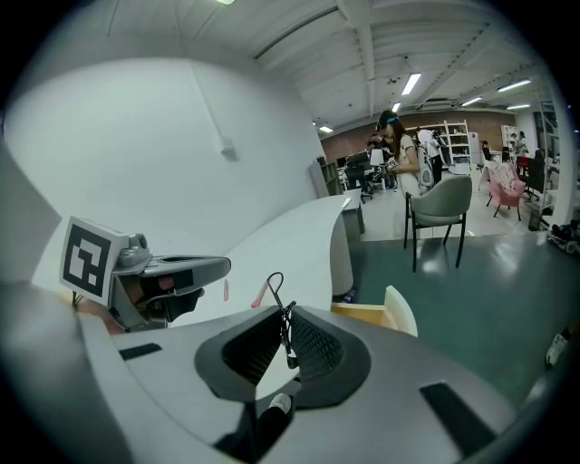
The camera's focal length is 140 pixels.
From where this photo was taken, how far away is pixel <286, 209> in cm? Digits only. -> 118.4
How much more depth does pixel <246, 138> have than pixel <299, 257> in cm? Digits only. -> 40.9
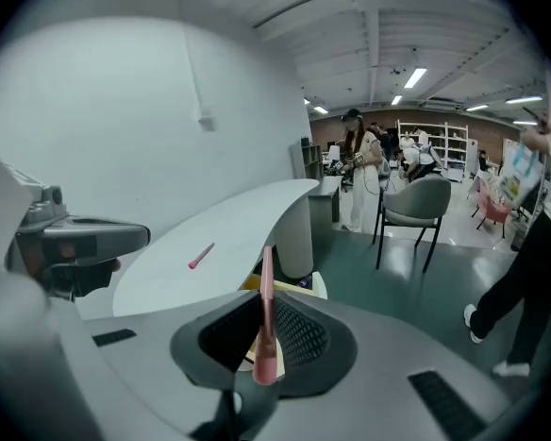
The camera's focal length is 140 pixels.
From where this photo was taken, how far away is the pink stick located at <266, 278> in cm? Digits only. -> 12.2
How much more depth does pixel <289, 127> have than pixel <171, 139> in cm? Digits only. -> 96.1
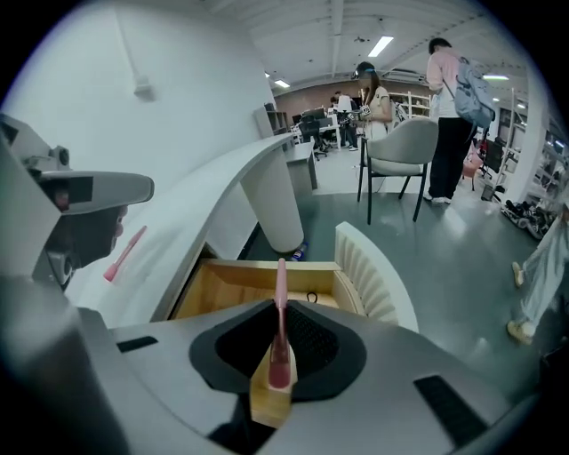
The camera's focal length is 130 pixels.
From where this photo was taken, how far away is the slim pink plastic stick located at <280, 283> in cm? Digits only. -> 12.6
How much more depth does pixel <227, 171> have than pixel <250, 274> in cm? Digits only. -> 3.5
